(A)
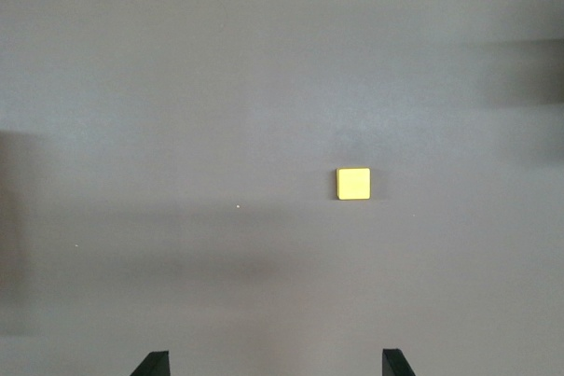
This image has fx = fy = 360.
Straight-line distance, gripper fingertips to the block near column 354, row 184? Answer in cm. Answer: About 44.9 cm.
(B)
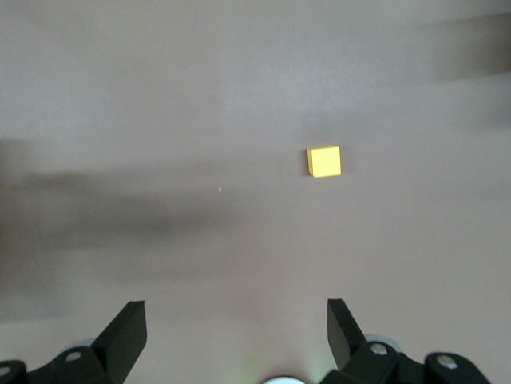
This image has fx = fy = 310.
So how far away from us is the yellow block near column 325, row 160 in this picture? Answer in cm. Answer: About 54.7 cm.
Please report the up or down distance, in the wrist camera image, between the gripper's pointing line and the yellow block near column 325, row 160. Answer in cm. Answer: 7.3 cm up.
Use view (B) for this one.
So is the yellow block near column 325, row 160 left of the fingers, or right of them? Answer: Right.
